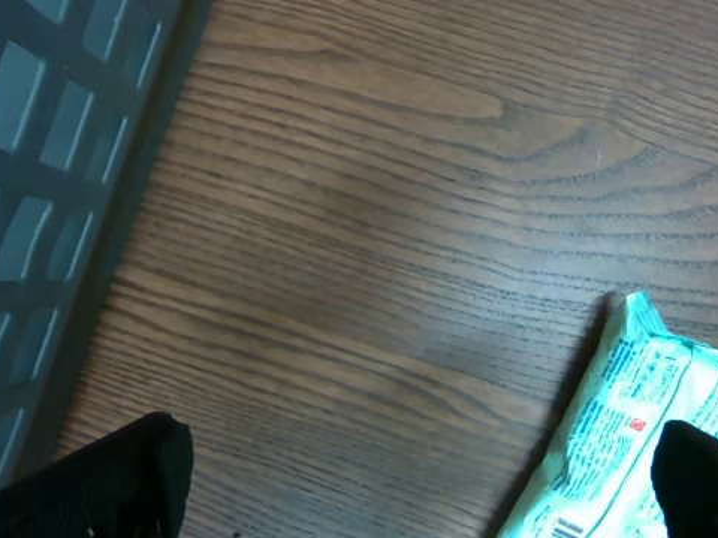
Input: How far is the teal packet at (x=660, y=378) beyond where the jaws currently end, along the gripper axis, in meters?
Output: 0.074 meters from the fingertips.
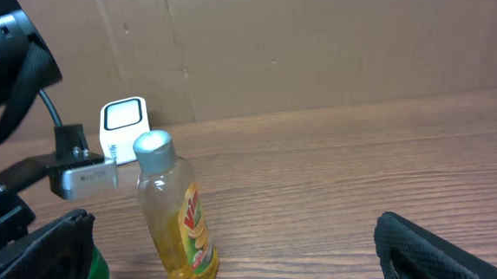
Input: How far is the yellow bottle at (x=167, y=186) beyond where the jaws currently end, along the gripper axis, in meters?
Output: 0.113 meters from the fingertips.
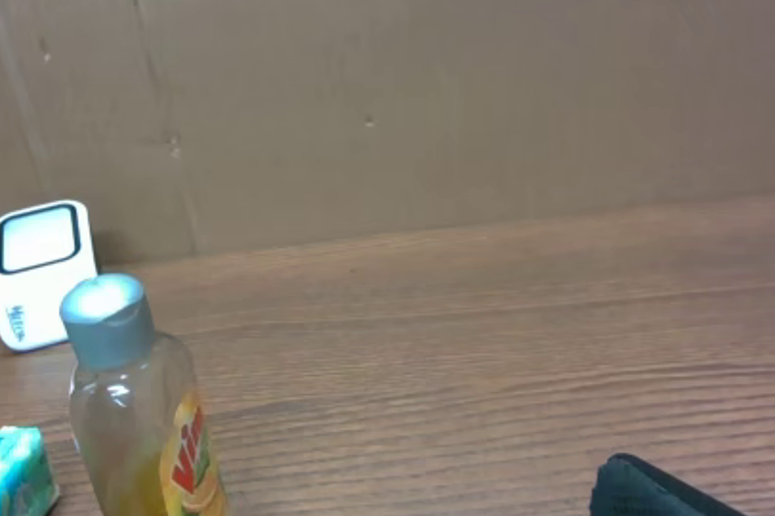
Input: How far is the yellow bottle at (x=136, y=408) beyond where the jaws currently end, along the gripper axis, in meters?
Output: 0.112 meters from the fingertips.
